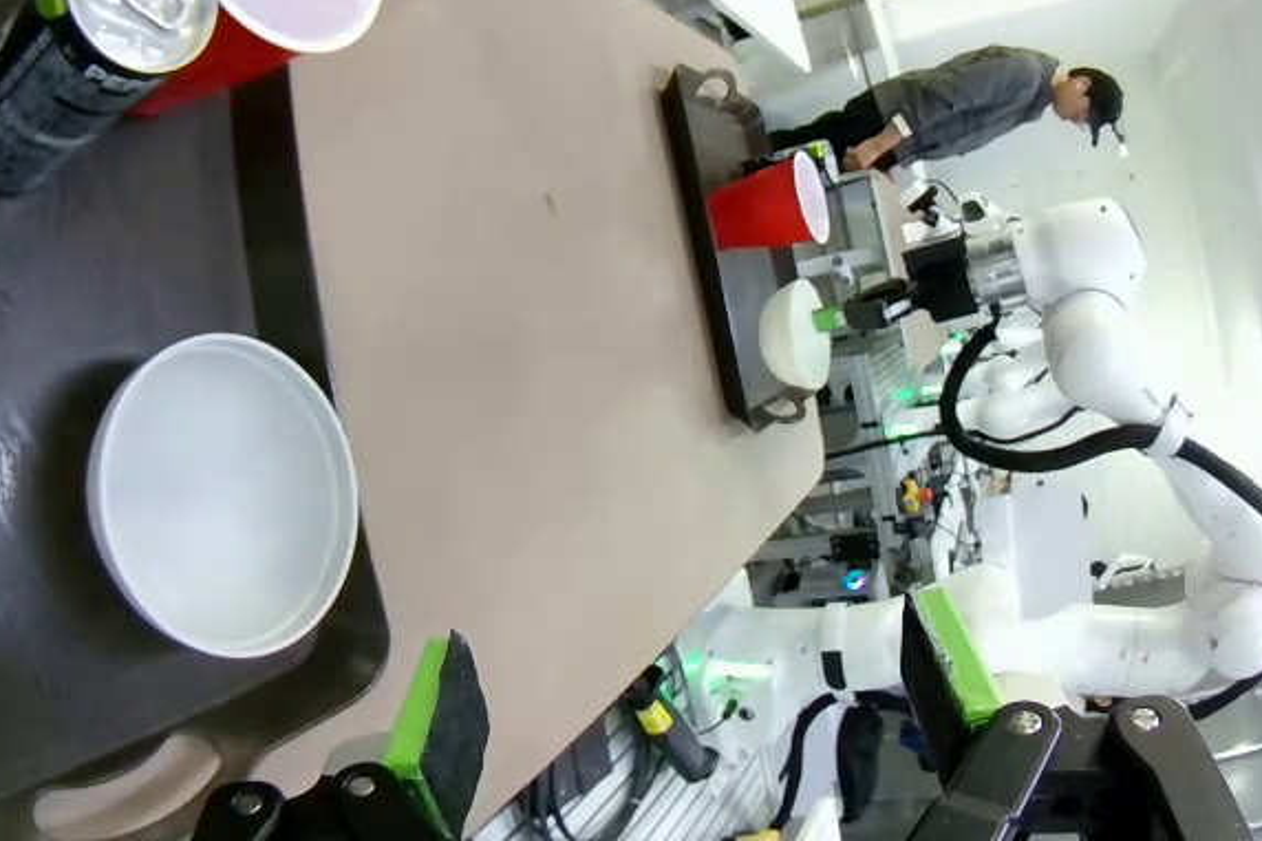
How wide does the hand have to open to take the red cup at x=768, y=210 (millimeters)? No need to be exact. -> About 79 mm across.
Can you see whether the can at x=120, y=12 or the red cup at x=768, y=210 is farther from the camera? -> Probably the red cup.
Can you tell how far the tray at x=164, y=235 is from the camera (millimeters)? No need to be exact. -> 298 mm, roughly.
